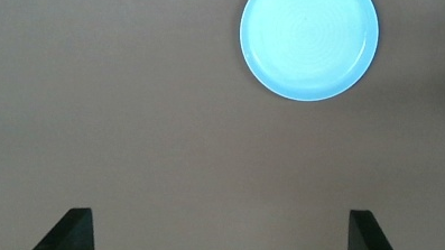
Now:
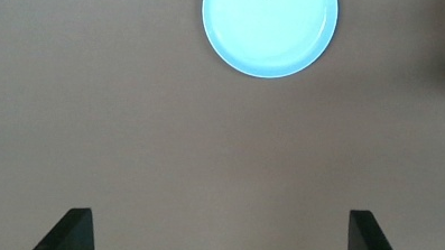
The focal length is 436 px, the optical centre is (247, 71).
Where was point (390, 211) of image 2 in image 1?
[424, 243]
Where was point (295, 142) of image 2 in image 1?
[328, 167]
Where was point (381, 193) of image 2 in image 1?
[416, 224]
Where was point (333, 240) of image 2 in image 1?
out of view
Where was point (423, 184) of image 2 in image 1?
out of view
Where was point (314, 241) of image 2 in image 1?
out of view
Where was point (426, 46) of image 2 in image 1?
out of view
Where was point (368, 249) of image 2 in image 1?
on the gripper
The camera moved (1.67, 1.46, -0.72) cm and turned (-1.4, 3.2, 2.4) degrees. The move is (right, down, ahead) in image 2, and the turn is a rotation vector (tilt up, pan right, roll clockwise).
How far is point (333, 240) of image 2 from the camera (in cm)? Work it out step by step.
In image 1: out of view, so can't triangulate
Depth ≈ 68.2 cm
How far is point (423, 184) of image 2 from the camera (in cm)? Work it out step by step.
In image 1: out of view, so can't triangulate
Depth ≈ 66.1 cm
